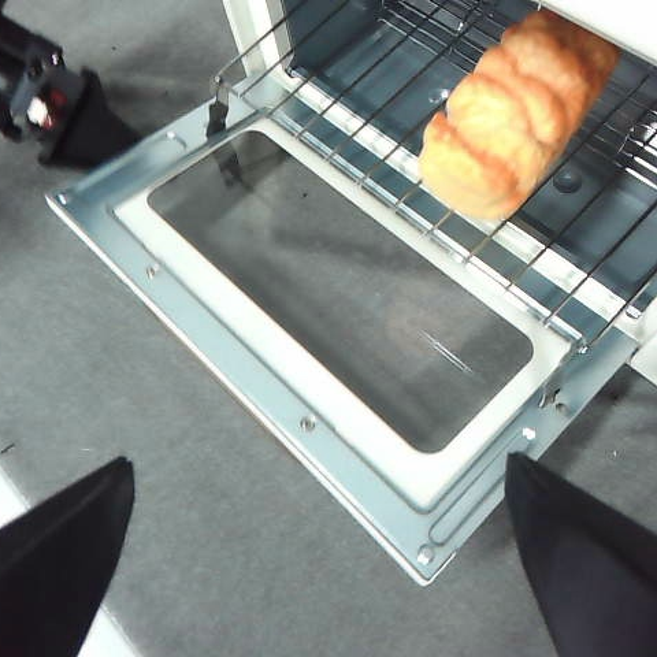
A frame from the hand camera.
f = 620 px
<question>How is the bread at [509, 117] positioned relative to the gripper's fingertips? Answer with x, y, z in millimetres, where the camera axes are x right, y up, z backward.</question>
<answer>(83, 122, -149)</answer>
